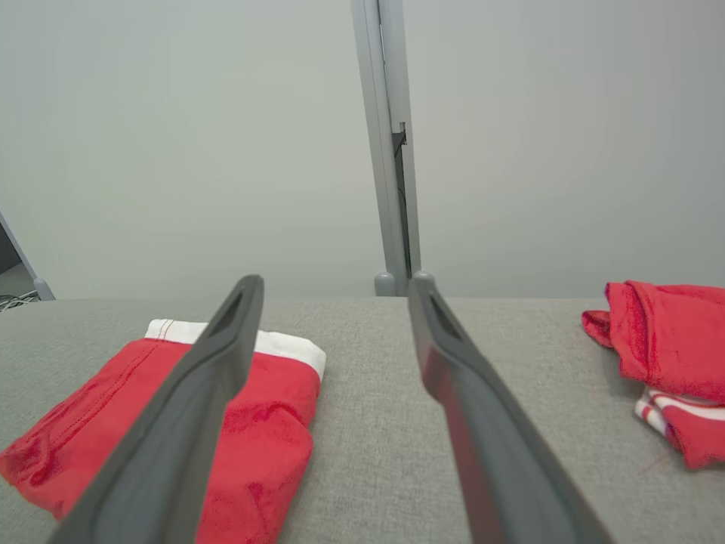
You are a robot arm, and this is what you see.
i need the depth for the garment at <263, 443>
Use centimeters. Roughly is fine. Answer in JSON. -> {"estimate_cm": 20}
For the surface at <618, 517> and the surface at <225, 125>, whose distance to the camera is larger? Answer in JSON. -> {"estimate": "surface at <225, 125>"}
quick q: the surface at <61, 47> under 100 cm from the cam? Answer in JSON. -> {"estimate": true}
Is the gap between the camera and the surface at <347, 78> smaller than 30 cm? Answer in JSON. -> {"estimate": false}
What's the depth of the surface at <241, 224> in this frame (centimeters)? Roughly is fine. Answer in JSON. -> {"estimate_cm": 70}
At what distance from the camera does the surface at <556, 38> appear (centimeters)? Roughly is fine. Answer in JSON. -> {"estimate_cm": 46}
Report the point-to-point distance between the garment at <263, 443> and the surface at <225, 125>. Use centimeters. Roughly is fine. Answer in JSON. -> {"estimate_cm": 56}
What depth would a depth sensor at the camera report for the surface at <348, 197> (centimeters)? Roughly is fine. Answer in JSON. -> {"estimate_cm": 63}
